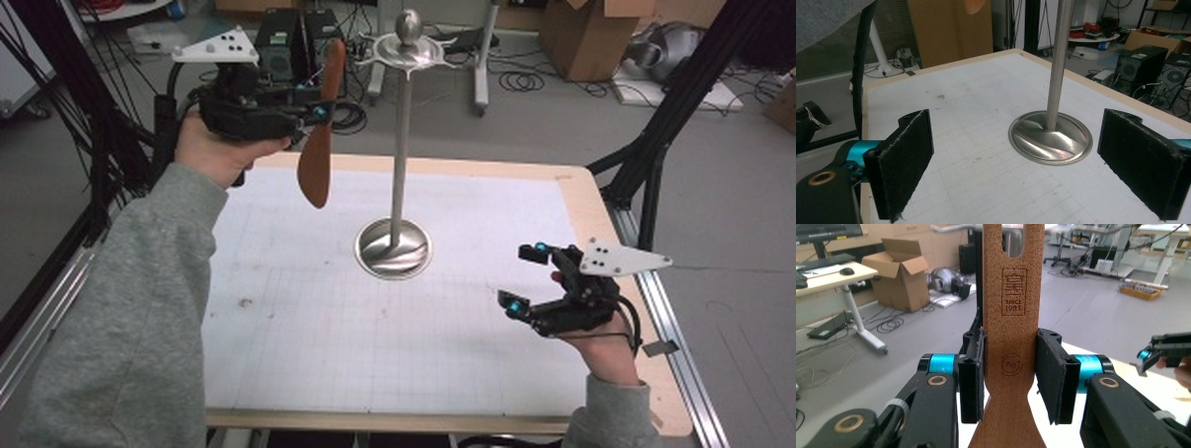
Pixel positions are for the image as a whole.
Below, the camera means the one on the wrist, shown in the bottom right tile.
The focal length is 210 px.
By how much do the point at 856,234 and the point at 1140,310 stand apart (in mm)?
2807

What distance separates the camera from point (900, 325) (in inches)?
79.37

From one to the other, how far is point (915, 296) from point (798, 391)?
1234 mm

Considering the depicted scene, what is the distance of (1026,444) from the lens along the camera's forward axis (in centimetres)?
9.9

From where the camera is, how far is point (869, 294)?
236.5 cm

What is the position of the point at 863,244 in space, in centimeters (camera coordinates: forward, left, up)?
(211.7, 131.6, 93.1)

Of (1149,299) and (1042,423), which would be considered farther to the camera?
(1149,299)

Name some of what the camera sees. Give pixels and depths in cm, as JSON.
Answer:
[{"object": "stamped wooden spatula", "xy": [1012, 317], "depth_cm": 8.8}]

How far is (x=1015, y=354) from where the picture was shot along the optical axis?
0.090 m

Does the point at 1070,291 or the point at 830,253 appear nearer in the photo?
the point at 830,253

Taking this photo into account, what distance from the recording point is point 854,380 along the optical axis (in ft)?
4.590

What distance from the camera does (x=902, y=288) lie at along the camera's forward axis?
81.72 inches

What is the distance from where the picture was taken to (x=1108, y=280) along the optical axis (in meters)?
3.275

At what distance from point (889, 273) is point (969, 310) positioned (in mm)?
839

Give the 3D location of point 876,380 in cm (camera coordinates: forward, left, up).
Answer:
(140.1, 78.1, -29.6)

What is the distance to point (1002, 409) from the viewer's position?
9.4 centimetres

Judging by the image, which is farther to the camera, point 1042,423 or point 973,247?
point 973,247

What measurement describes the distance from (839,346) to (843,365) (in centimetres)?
28.5
